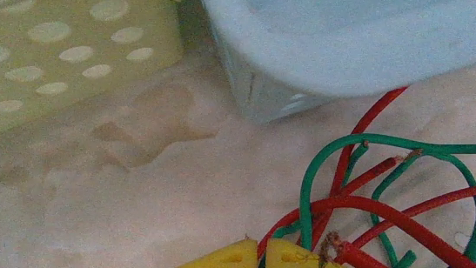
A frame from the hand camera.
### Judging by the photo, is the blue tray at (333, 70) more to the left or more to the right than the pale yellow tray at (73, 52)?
right

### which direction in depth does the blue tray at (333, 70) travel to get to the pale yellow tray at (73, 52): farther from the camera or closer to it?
farther

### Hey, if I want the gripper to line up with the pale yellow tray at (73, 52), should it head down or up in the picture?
up

